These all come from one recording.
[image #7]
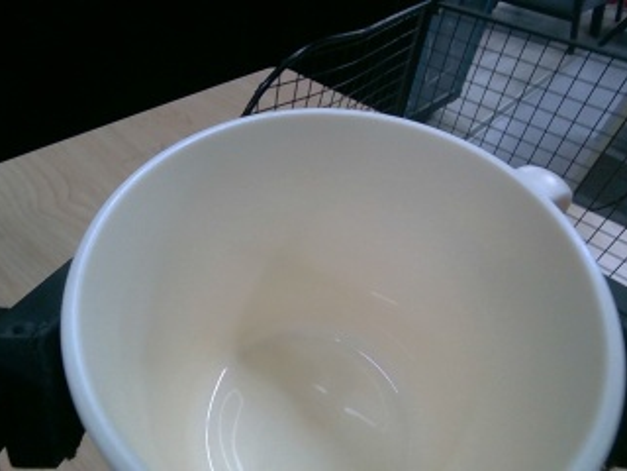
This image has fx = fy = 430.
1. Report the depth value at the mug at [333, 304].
About 12.2 centimetres.
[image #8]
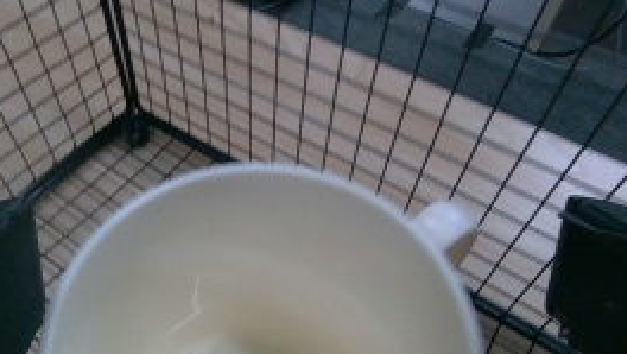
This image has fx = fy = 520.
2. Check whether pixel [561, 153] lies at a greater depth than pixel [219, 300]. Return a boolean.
True
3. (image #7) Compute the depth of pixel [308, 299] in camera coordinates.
About 12.0 centimetres.
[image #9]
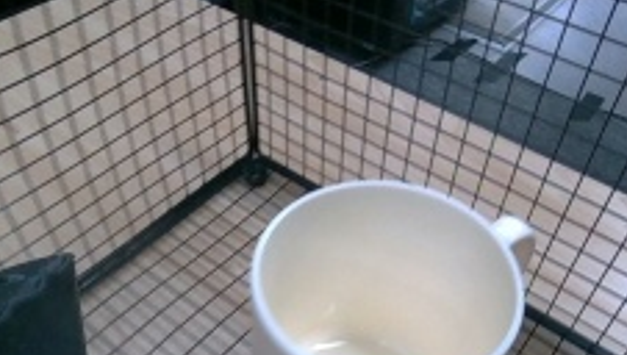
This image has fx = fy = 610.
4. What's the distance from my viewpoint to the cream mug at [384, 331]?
About 25.3 centimetres.
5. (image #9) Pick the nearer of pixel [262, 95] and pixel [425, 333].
Pixel [425, 333].
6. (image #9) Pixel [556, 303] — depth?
About 29.0 centimetres.
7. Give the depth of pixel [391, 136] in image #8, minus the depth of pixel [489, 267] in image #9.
8.3 centimetres.
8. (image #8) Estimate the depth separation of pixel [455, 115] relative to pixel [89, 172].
About 4.7 centimetres.
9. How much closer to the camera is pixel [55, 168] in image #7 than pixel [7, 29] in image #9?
9.2 centimetres.
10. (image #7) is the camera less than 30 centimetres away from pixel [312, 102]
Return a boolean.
False
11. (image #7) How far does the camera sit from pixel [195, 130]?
About 45.3 centimetres.
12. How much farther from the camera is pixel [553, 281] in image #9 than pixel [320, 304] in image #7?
17.7 centimetres.
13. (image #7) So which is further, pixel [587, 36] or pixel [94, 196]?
Pixel [587, 36].
